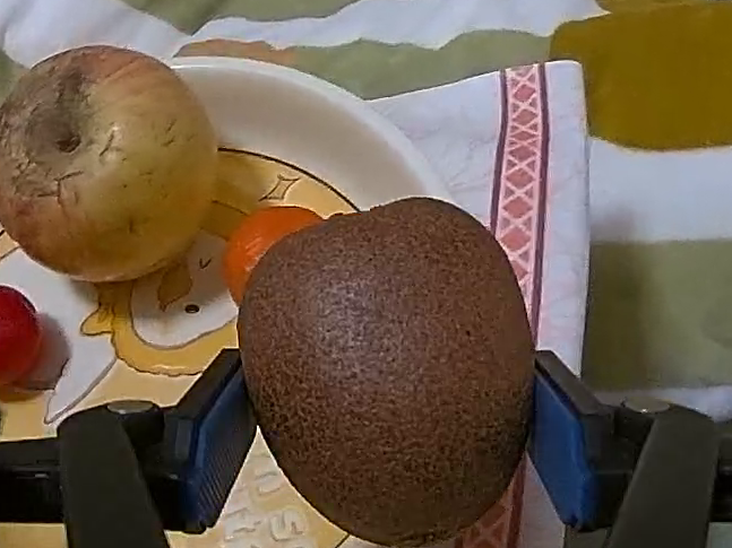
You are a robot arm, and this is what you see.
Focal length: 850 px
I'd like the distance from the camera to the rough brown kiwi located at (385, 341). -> 0.13 metres
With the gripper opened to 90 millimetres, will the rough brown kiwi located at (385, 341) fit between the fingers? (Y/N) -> Y
